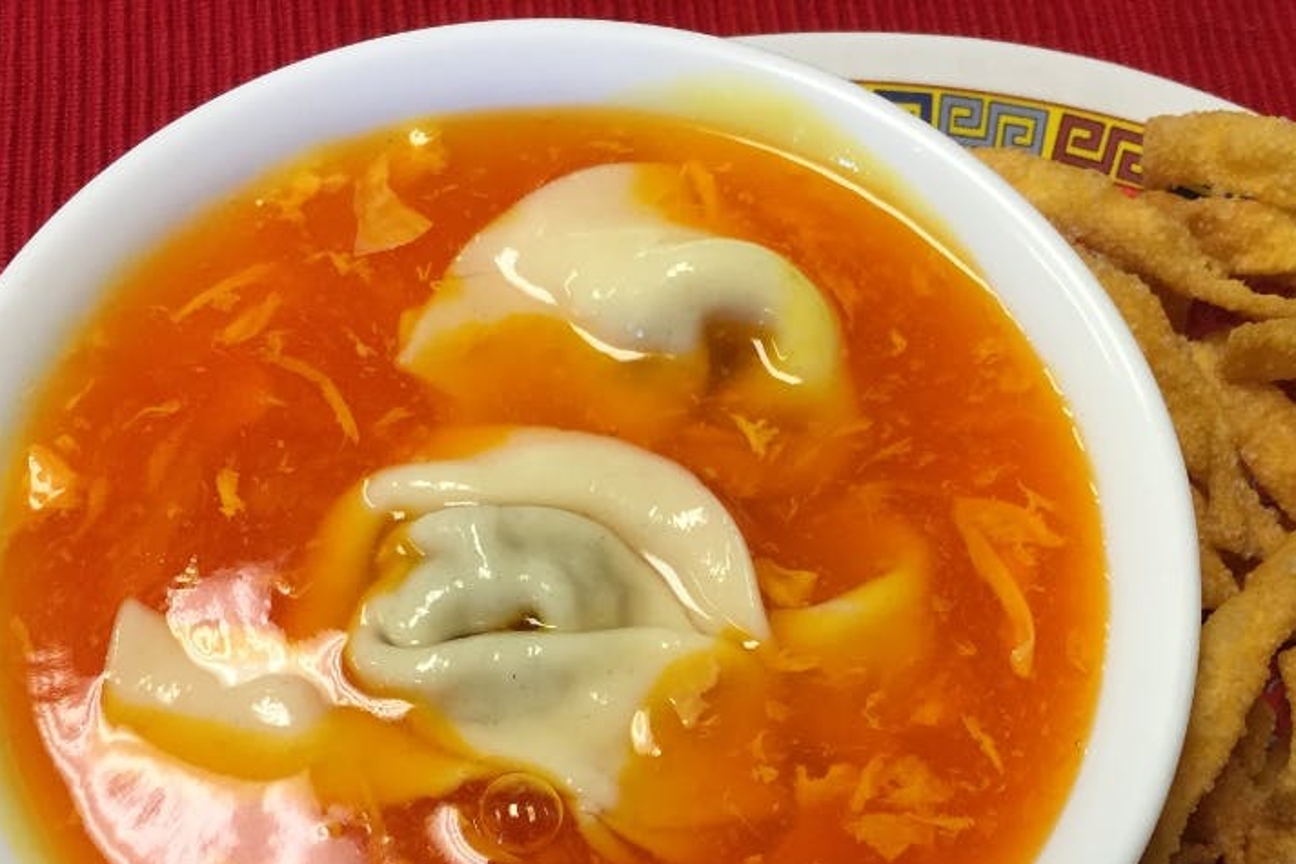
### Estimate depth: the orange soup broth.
It's about 0.255 m away.

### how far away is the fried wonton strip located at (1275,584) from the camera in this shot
The camera is 0.283 m from the fried wonton strip located at (1275,584).

